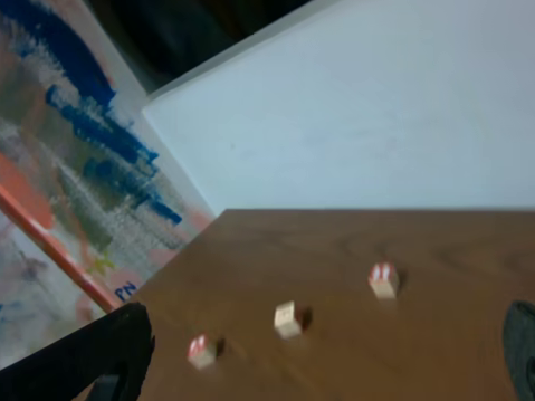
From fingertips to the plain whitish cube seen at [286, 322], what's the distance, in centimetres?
roughly 44.8 centimeters
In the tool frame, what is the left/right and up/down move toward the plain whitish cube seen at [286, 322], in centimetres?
left: 5.3 centimeters, then down: 30.4 centimeters
